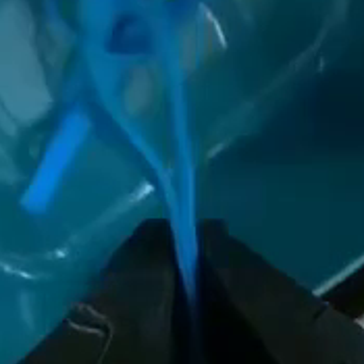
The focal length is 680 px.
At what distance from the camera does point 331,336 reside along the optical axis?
71 mm

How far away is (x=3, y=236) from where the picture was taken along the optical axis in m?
0.194

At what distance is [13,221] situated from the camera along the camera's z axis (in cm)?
19.3

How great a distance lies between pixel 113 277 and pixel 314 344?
26mm

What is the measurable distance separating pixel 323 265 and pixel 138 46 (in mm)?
72

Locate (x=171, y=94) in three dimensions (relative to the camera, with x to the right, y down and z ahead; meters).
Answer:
(-0.003, -0.024, 0.187)

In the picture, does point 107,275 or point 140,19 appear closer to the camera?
point 107,275

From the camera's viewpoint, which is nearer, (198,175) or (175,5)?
(175,5)

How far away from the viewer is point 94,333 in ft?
0.226

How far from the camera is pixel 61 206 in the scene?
0.195 metres

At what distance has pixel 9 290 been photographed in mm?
195

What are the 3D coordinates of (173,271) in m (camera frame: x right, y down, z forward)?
(-0.001, 0.011, 0.087)

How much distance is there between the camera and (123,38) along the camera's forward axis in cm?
17.3

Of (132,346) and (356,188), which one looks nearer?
(132,346)

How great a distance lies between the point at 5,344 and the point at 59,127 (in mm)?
61

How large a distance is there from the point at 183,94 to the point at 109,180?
0.110 ft

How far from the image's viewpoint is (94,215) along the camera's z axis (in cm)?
20.1
